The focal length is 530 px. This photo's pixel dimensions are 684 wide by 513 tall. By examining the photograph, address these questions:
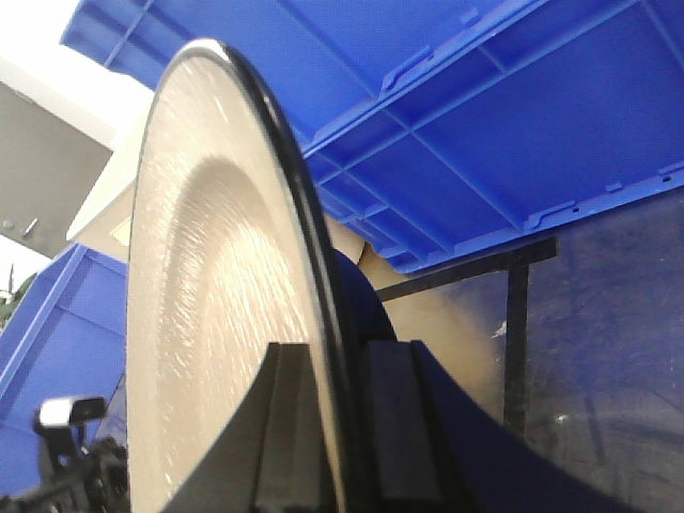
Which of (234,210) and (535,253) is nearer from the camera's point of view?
(234,210)

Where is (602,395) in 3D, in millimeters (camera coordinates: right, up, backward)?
(143, -85, -292)

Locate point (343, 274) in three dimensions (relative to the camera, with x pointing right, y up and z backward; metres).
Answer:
(0.001, -0.013, -0.198)

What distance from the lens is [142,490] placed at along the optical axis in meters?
0.228

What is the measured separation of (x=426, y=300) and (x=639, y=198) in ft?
0.571

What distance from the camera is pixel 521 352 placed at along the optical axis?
1.133ft

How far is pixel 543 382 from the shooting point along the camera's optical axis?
12.68 inches

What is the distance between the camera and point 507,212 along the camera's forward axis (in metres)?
0.369

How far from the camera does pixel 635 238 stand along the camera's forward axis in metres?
0.329

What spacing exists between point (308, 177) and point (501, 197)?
0.958ft

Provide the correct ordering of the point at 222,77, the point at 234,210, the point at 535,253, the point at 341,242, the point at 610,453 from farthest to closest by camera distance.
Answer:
the point at 341,242, the point at 535,253, the point at 610,453, the point at 234,210, the point at 222,77

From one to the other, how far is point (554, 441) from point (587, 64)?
8.11 inches

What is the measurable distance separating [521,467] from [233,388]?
141 mm

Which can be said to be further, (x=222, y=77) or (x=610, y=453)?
(x=610, y=453)

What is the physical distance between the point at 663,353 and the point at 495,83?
0.553 feet

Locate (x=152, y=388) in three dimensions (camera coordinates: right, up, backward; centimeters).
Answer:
(-8.5, -6.6, -23.9)

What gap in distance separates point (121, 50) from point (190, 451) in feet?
0.771

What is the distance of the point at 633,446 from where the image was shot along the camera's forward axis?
0.268 m

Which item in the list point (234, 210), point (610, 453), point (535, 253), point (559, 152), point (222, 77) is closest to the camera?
point (222, 77)

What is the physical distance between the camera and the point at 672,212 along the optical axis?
32.1cm

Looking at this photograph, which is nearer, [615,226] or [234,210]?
[234,210]

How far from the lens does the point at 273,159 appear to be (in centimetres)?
10.5

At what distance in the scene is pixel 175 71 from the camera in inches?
6.90
